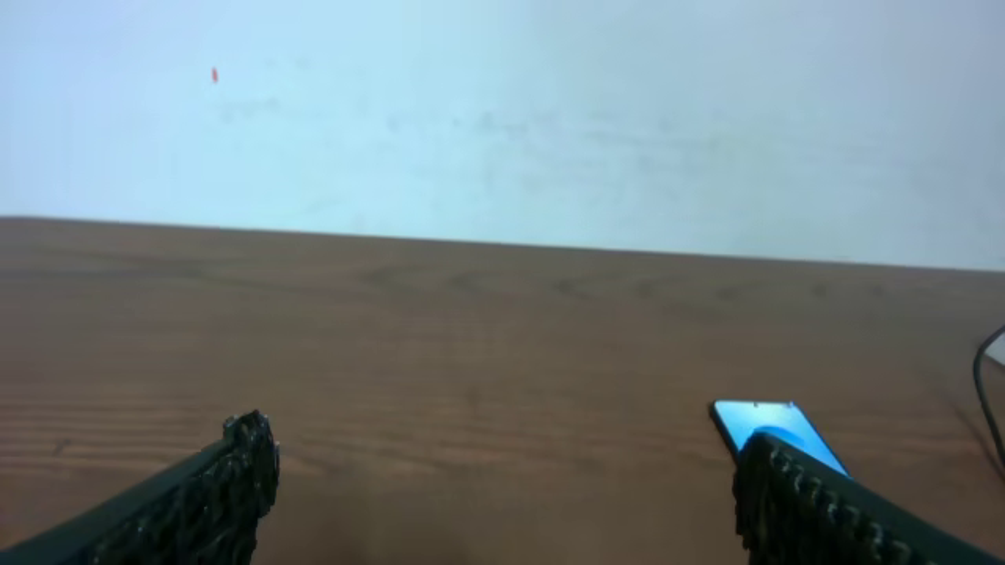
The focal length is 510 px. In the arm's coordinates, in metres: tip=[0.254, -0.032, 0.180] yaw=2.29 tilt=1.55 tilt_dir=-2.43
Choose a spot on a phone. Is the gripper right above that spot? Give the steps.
Phone: pixel (741, 416)
Where the gripper would land: below the picture
Error right in the picture ≈ 0.208 m
Error up in the picture ≈ 0.235 m
Picture right, in the arm's axes = (cos(yaw), sin(yaw)) = (cos(2.29), sin(2.29)) = (-0.659, 0.752)
Picture up, in the arm's axes = (-sin(yaw), cos(yaw)) = (-0.752, -0.659)
Move = error right * picture right + error up * picture up = 0.208 * (-0.659, 0.752) + 0.235 * (-0.752, -0.659) = (-0.314, 0.002) m
Goal = tip + move = (0.254, -0.032) + (-0.314, 0.002) = (-0.060, -0.030) m
Length of the move = sqrt((-0.314)^2 + 0.002^2) = 0.314 m
Lined up (within 0.02 m)? 0.314 >= 0.02, so no
